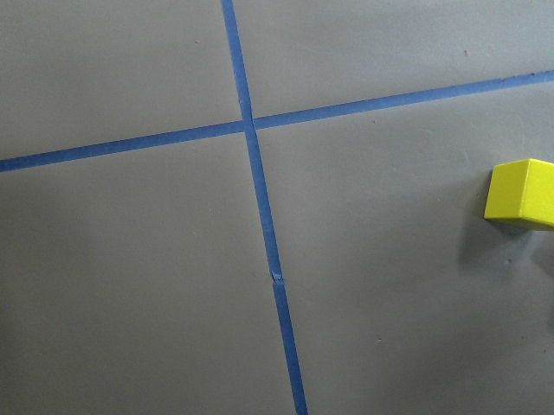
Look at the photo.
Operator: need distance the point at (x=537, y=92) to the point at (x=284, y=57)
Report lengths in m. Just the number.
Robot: 0.236
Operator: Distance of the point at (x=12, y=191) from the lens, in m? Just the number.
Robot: 0.333
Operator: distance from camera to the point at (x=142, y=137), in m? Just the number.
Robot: 0.343
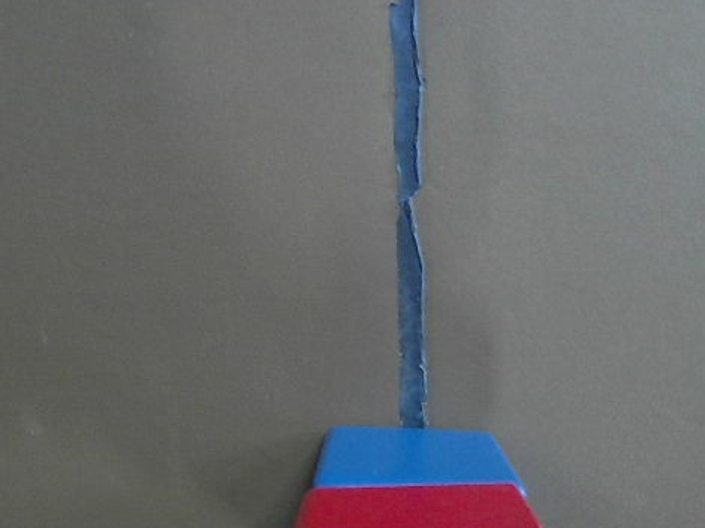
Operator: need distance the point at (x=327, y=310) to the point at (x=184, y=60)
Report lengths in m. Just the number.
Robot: 0.085
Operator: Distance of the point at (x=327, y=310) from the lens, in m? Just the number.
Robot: 0.211
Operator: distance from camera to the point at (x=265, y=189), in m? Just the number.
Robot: 0.211
